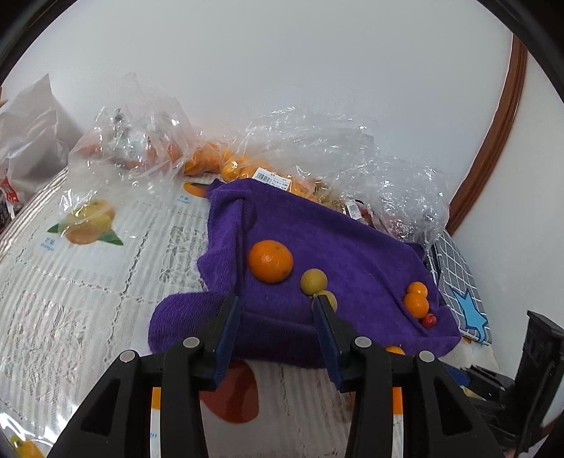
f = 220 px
The nearer to the camera, of the point at (201, 378) and the point at (243, 406), is the point at (201, 378).
The nearer to the camera, of the point at (116, 257) and the point at (156, 162), is the point at (116, 257).
The distance between the camera and the point at (428, 91) comes out to 14.9 inches.
From the lens, the point at (250, 181) is about 11.1 inches away.
In the real scene, the point at (428, 91) and the point at (156, 162) are separated by 23.6 inches, point to point.
The image puts the point at (282, 410) at a depth of 4.4 inches.
The distance separating the point at (201, 378) and the point at (250, 181) is roughly 9.8 inches.
